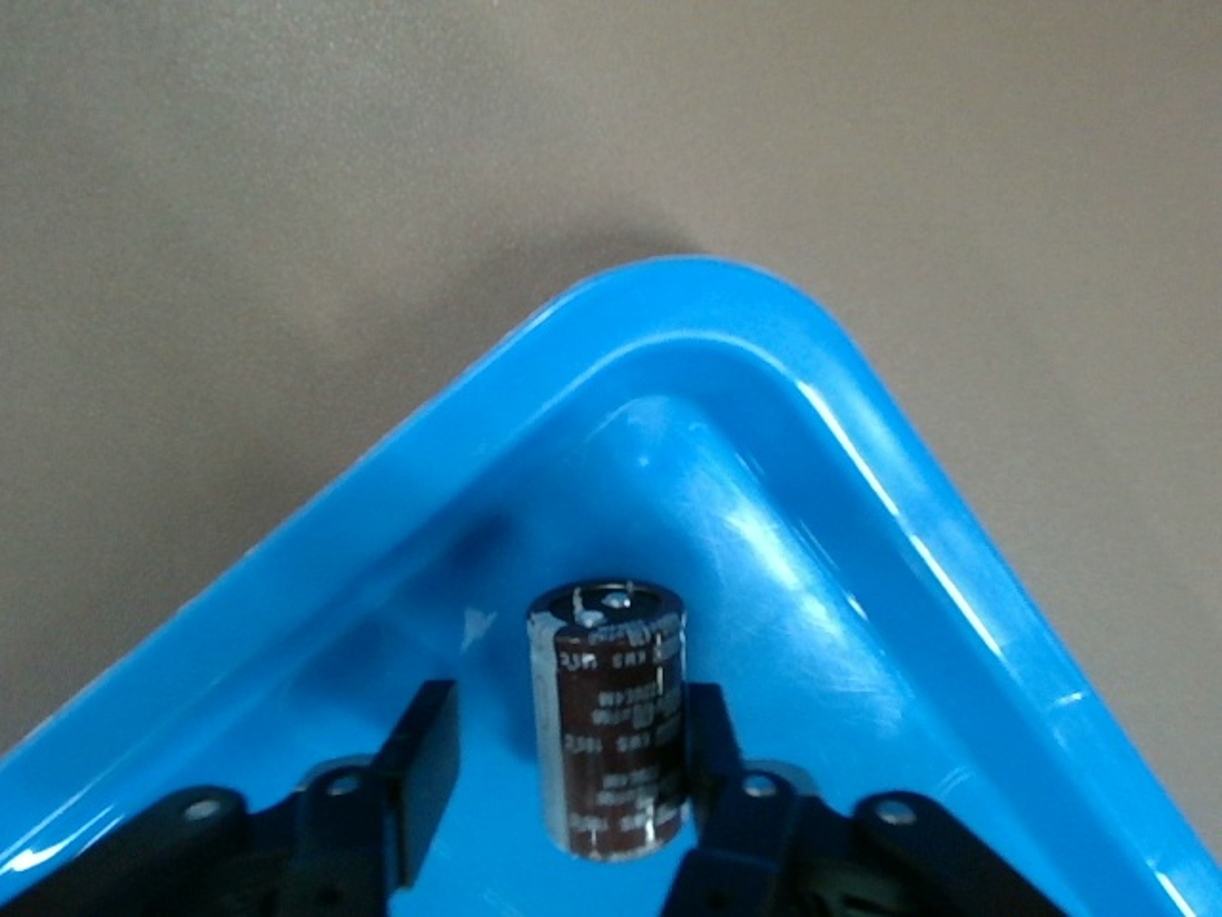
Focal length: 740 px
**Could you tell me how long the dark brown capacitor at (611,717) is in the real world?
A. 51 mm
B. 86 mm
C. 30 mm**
A

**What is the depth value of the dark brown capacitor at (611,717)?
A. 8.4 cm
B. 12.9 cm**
B

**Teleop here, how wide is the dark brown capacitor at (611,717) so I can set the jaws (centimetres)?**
2.7 cm.

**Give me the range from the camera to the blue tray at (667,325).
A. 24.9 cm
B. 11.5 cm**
B

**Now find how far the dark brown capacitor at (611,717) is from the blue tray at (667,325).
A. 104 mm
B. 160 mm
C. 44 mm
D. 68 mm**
D

